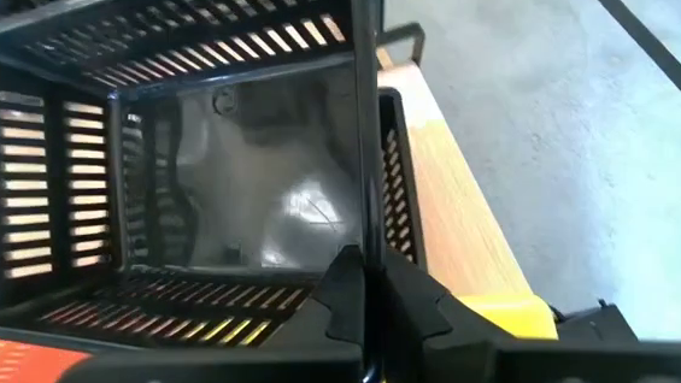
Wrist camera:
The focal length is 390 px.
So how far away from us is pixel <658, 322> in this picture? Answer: Close to 1014 mm.
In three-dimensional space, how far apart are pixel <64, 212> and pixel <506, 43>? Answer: Somewhere around 1490 mm.
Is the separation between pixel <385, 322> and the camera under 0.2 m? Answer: yes
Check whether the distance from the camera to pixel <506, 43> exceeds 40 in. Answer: yes
